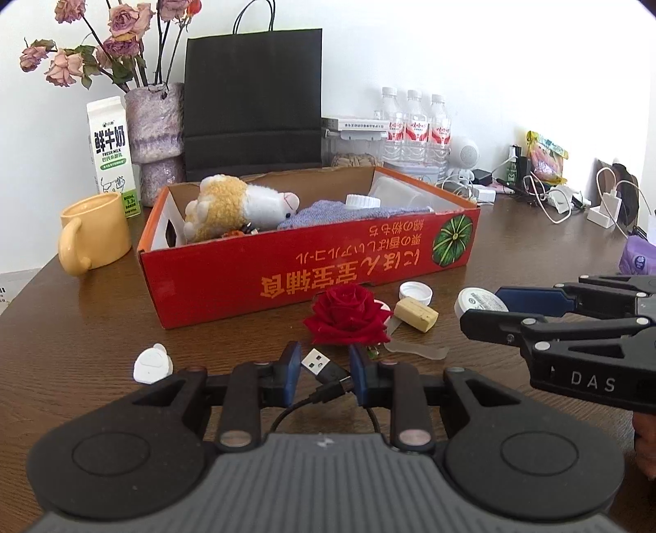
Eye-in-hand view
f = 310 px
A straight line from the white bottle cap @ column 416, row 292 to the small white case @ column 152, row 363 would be 22 cm long.
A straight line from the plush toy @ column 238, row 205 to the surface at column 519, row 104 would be 83 cm long.
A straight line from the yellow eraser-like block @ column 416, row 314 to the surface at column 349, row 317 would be 6 cm long.
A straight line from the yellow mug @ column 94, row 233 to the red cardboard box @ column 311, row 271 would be 28 cm long.
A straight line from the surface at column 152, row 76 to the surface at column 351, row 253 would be 59 cm long.
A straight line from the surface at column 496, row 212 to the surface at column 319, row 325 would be 51 cm long.
